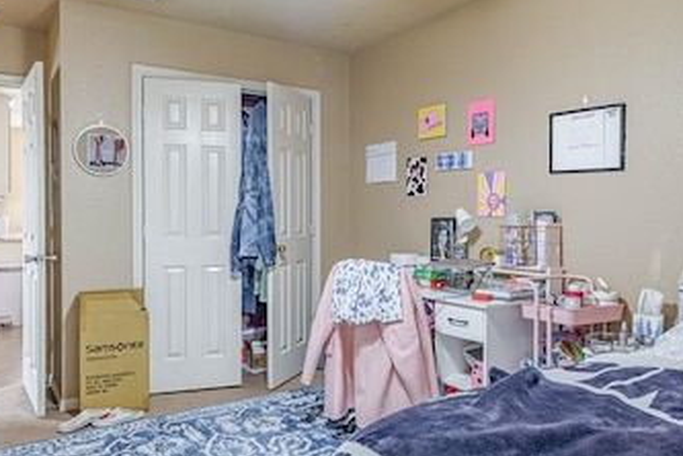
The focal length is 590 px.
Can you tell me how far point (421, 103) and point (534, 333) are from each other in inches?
70.8

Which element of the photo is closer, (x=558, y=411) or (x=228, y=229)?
(x=558, y=411)

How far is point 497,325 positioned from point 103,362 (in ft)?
7.54

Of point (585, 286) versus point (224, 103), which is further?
point (224, 103)

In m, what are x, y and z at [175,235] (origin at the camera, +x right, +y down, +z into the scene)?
(-1.11, 0.05, 4.01)

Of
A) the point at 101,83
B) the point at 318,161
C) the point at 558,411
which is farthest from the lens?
the point at 318,161

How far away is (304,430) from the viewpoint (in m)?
3.16

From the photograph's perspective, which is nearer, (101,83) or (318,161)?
(101,83)

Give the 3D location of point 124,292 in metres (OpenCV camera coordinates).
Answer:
(-1.39, 0.41, 3.84)

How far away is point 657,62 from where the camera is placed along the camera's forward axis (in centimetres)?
251

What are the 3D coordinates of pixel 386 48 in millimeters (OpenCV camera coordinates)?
(337, -1308, 4255)

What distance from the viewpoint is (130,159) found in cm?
386

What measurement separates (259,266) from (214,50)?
1.55 meters

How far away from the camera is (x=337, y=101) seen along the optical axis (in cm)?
466

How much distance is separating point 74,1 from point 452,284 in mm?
2809

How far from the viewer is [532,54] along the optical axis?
310cm

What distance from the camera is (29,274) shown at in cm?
376

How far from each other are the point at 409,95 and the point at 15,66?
274 cm

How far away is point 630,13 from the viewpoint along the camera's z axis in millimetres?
2603

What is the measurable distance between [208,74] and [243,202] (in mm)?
916

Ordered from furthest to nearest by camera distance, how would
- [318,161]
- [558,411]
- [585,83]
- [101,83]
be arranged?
[318,161], [101,83], [585,83], [558,411]

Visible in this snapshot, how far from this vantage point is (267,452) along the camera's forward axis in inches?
113

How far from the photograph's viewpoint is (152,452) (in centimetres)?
290
